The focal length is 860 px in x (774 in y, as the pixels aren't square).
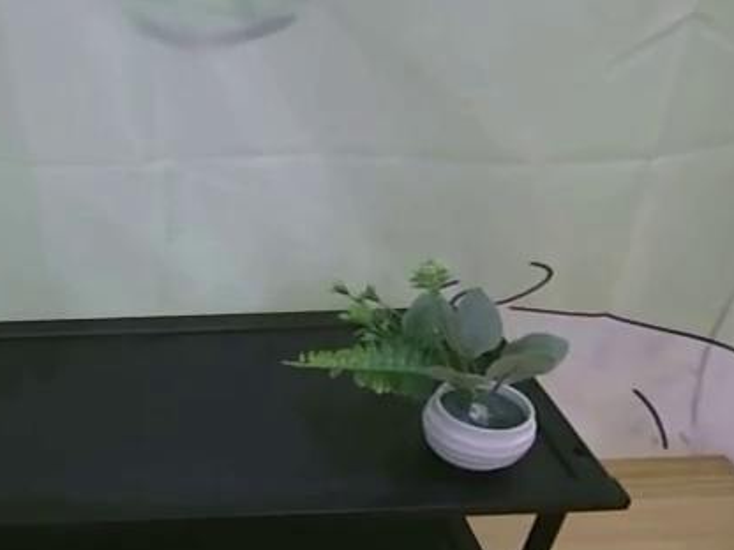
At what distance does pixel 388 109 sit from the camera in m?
0.619

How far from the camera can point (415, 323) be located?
0.551 metres

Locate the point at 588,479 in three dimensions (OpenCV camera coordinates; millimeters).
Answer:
(127, 137, 574)

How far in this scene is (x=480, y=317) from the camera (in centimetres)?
57.0

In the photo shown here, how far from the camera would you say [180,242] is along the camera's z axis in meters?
0.623

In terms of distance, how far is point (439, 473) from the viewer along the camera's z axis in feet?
1.852

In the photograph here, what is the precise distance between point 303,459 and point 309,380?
3.16 inches

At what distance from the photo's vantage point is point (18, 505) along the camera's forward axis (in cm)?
48.3

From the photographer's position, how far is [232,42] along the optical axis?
0.566 metres

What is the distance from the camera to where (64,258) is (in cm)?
60.1

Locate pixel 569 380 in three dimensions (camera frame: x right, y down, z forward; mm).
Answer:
(162, 100, 807)

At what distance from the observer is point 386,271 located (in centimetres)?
68.3

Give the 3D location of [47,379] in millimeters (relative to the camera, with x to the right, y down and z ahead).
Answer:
(-217, 80, 570)
